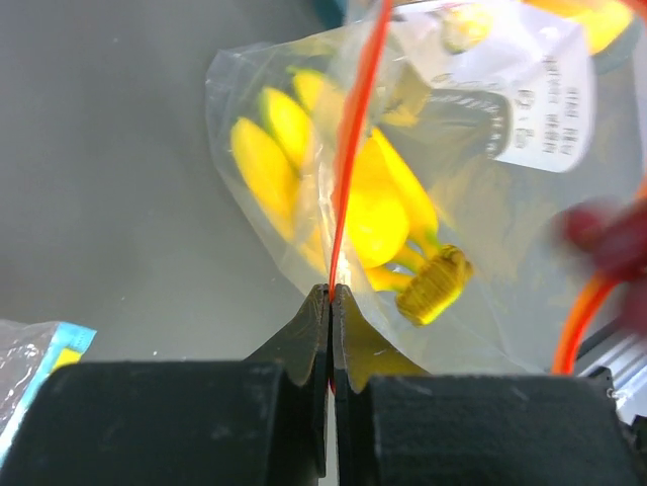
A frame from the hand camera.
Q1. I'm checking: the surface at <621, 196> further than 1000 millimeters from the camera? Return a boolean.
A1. False

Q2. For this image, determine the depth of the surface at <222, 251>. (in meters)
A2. The depth is 0.298 meters.

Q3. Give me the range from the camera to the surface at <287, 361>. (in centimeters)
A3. I'd estimate 7.9 centimeters.

